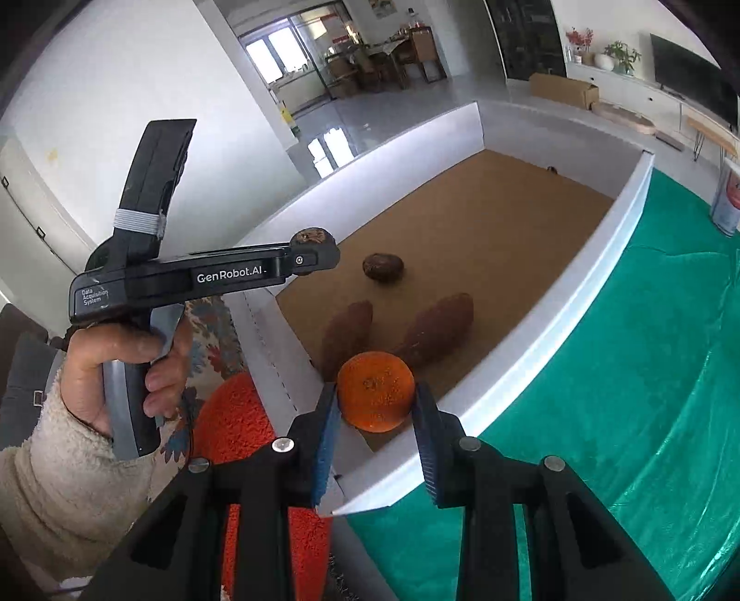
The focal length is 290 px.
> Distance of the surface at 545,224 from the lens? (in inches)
The depth is 11 inches.
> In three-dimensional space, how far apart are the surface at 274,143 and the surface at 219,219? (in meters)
It comes to 0.62 meters.
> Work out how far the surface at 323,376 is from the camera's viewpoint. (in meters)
It's roughly 0.25 meters from the lens.
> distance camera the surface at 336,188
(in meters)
0.34 meters.
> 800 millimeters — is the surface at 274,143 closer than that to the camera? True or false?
false
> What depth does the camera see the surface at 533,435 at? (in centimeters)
It's roughly 18 centimeters from the lens.
